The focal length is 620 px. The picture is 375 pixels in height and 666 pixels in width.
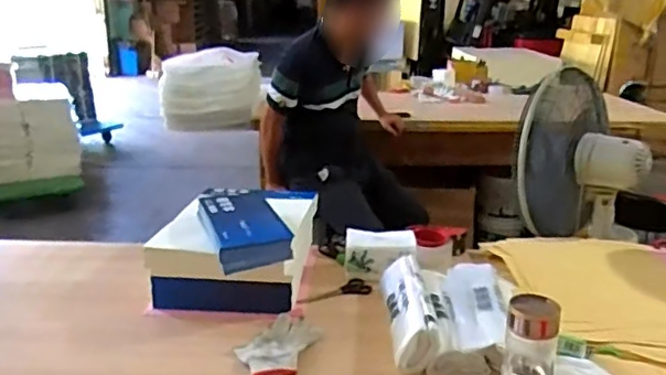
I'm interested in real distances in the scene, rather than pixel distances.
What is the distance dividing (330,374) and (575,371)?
36.4 centimetres

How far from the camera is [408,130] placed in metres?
2.625

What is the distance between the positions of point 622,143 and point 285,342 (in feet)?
2.989

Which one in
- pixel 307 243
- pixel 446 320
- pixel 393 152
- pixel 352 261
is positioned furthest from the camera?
pixel 393 152

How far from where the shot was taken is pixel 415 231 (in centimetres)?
131.0

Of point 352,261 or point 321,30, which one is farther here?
point 321,30

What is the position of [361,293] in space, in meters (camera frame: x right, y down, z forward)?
(0.054, 0.204, 1.192)

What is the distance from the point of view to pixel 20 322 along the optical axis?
1043mm

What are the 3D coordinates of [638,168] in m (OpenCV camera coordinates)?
(0.692, -0.044, 1.405)

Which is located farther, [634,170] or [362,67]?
[362,67]

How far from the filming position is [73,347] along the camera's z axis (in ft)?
3.224

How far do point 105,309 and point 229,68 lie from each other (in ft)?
5.394

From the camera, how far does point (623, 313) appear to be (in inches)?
42.81

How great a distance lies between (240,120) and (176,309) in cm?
160.6

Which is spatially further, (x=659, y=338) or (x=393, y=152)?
(x=393, y=152)

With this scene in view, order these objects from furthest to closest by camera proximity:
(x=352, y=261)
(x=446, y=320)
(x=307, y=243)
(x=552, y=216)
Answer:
1. (x=552, y=216)
2. (x=307, y=243)
3. (x=352, y=261)
4. (x=446, y=320)

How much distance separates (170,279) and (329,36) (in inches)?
49.76

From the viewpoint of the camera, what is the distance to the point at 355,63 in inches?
86.63

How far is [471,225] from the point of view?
9.505 feet

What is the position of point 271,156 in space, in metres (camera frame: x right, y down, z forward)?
(-0.220, -0.113, 2.237)

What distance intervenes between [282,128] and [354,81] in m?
0.318

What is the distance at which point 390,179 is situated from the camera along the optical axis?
2.273 m

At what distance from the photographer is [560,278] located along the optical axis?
1.187m
